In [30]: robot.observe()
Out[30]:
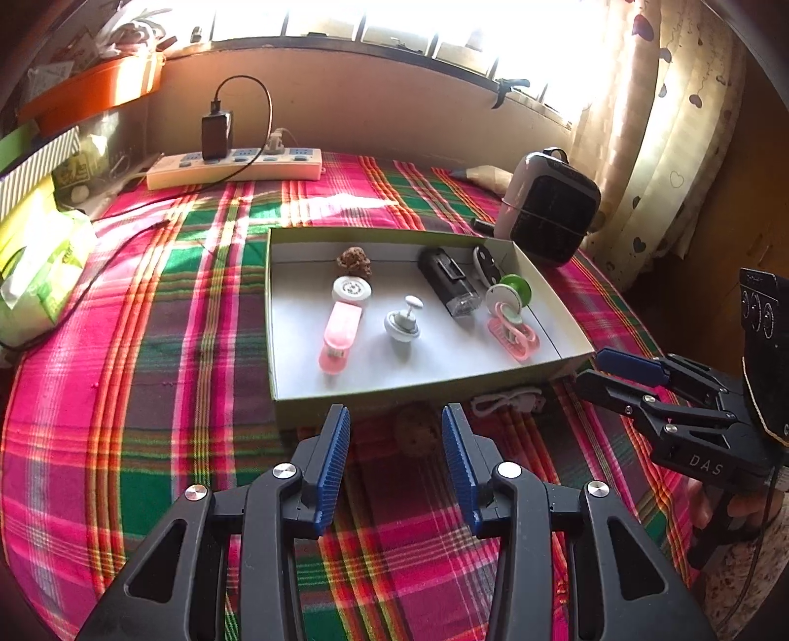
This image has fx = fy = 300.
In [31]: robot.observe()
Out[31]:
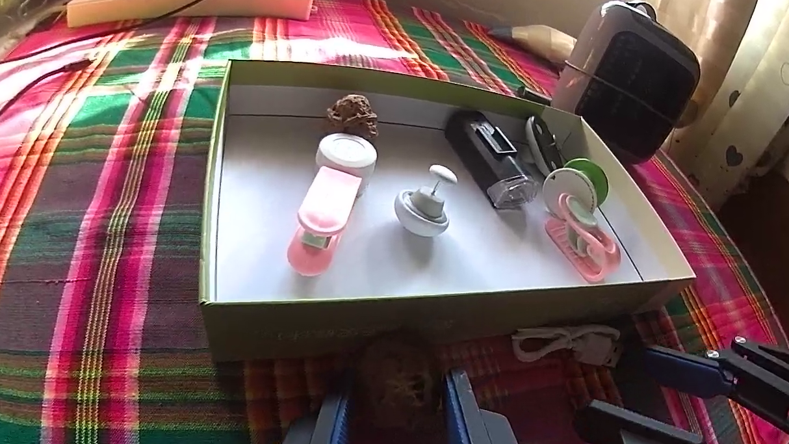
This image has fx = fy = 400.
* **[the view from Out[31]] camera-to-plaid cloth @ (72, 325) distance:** 10.9 cm
